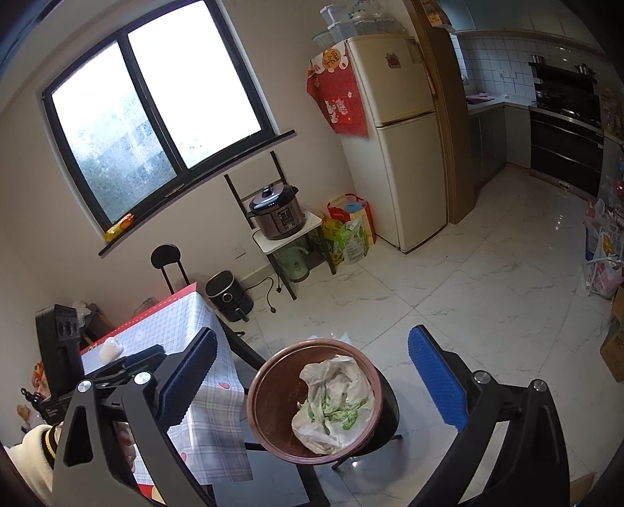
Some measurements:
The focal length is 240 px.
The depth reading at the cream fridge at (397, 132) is 107 cm.
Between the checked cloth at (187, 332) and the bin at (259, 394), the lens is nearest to the bin.
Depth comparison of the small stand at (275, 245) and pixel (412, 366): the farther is the small stand at (275, 245).
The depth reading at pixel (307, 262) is 175 cm.
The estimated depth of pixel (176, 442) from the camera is 32 cm.
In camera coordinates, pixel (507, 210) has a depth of 146 cm.
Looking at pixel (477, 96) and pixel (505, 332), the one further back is pixel (477, 96).
